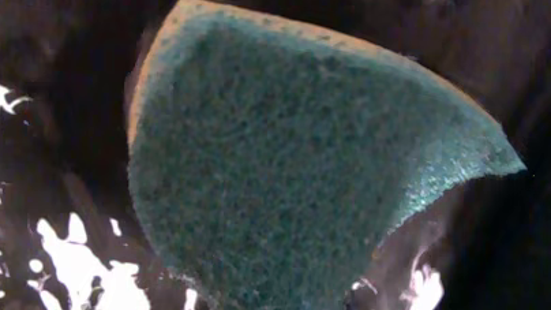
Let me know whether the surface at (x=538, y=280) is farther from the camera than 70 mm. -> Yes.
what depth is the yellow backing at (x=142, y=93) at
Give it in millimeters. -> 70 mm.
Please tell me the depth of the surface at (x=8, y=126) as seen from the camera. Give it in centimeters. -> 8.1 cm.
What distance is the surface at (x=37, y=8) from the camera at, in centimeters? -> 7.4 cm.
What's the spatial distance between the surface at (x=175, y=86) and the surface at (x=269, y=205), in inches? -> 0.9 in.
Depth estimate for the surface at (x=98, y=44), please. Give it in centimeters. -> 7.9 cm.
